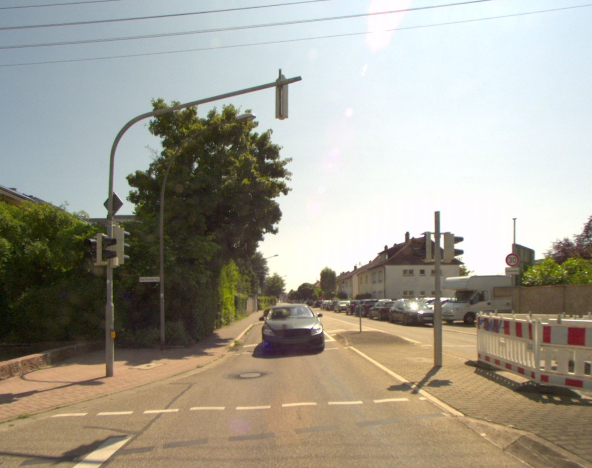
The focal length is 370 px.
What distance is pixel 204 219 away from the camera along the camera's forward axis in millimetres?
16331

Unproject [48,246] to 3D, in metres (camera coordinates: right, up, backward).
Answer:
(-8.91, -0.45, -13.12)

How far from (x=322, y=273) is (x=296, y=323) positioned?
47678 millimetres

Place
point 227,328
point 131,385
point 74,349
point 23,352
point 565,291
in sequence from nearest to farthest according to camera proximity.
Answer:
point 131,385
point 74,349
point 23,352
point 565,291
point 227,328

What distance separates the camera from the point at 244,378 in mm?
7822

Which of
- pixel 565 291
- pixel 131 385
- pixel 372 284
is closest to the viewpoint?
pixel 131 385

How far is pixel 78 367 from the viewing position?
29.6 ft

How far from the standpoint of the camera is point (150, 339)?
38.8ft

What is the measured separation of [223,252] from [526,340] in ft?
41.0

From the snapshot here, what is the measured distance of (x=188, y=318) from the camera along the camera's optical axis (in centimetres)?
1321

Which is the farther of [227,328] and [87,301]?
[227,328]

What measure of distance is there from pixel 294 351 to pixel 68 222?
9132 millimetres

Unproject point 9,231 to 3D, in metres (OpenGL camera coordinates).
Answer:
(-9.41, 0.07, -12.00)

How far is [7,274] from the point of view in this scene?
37.9 ft

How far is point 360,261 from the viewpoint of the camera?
78806 mm

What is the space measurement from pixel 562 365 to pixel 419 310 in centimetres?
1363

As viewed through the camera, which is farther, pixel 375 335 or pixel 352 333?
pixel 352 333

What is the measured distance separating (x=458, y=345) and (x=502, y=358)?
6.07 metres

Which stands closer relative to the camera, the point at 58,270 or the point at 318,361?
the point at 318,361

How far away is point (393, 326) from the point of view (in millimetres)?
21163

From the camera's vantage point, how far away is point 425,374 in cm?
739

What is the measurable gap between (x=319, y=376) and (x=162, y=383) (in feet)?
11.4

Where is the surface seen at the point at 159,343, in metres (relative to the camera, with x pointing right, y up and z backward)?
(-4.76, -3.76, -12.14)
